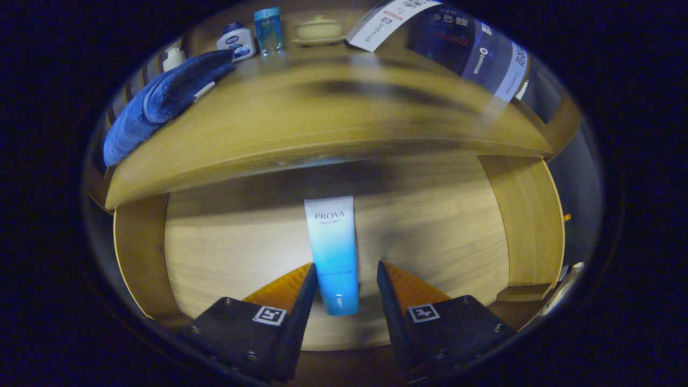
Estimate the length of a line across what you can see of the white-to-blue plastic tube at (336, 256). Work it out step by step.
Actual size ≈ 3.9 cm
Edges: (313, 258), (357, 255)
Size in the image = √((357 - 313)² + (258 - 255)²) = 44 px
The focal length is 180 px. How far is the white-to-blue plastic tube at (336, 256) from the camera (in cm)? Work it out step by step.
Distance = focal length × actual size / size in the image = 180 × 3.9 / 44 = 16.0 cm
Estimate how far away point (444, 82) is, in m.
0.103
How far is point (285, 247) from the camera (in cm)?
16.3
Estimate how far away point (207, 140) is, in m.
0.066
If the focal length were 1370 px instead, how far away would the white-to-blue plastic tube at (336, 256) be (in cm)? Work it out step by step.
Distance = focal length × actual size / size in the image = 1370 × 3.9 / 44 = 121.4 cm
